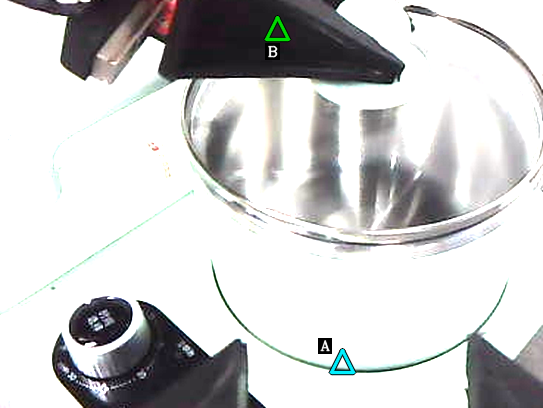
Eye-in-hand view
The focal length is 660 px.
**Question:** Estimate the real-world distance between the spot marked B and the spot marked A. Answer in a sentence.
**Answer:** The distance of the spot marked B from the spot marked A is about 0.143 m.

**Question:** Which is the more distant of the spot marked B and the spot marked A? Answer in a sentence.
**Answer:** Checking the spot marked B against the spot marked A, the farther from the camera turns out to be the spot marked A.

